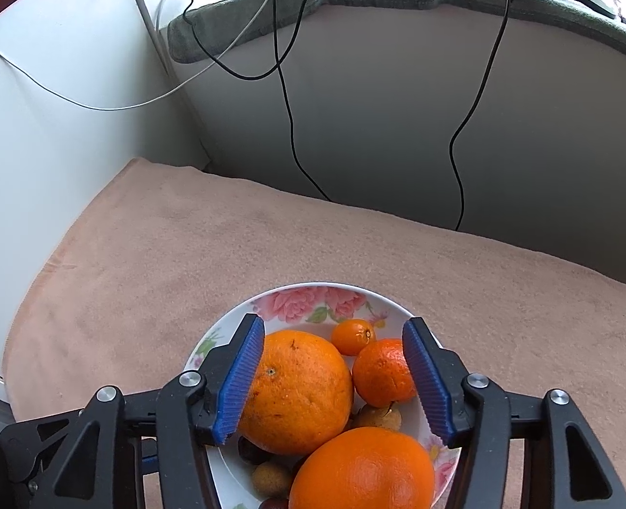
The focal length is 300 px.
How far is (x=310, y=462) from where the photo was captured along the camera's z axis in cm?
11.1

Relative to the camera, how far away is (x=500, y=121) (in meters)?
0.241

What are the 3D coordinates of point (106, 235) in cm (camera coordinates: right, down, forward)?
(-28.5, -2.3, 33.7)

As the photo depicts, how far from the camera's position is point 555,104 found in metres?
0.189

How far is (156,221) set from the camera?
0.322m

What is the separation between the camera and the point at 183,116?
499mm

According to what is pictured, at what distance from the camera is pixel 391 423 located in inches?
5.45

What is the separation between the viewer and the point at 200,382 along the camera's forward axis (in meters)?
0.074

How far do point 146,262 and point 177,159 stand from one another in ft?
1.050

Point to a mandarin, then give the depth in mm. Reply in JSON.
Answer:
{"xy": [385, 369], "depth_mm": 134}

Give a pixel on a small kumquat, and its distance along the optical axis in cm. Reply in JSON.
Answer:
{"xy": [353, 336], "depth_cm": 16.3}

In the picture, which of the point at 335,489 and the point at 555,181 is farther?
the point at 555,181

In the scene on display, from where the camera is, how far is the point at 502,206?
1.050ft

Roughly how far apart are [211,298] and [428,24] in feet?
1.061

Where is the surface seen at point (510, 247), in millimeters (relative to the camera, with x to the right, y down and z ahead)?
(164, -5, 208)

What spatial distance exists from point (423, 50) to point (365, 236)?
0.644ft

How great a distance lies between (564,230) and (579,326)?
0.200 metres

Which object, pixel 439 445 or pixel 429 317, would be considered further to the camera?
pixel 429 317

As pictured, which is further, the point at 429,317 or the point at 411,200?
the point at 411,200
